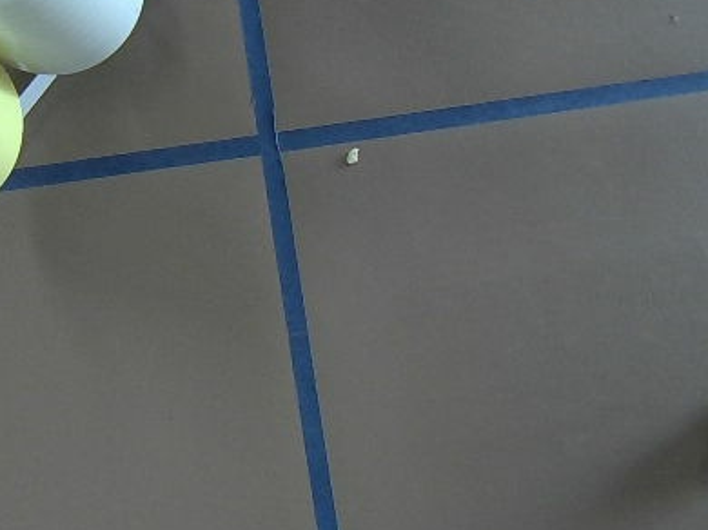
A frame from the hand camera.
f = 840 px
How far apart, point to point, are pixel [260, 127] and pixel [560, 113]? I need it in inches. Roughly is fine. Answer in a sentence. Pixel [260, 127] and pixel [560, 113] are 6 inches apart.
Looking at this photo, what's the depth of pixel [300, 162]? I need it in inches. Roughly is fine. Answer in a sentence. Relative to the camera, pixel [300, 162] sits at a depth of 16 inches.
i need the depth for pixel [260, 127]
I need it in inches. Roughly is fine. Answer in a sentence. The camera is separated from pixel [260, 127] by 16 inches.
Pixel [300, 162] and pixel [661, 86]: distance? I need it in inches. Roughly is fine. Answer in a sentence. Between pixel [300, 162] and pixel [661, 86], the distance is 7 inches.
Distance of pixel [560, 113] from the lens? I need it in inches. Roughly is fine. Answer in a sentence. The picture puts pixel [560, 113] at a depth of 16 inches.
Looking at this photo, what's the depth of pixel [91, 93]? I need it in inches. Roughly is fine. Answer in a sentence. Judging by eye, pixel [91, 93] is 16 inches from the camera.
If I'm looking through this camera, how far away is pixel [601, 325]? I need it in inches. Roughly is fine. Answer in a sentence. In camera coordinates, pixel [601, 325] has a depth of 16 inches.
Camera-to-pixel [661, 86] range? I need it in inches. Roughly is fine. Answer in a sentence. The camera sees pixel [661, 86] at a depth of 16 inches.
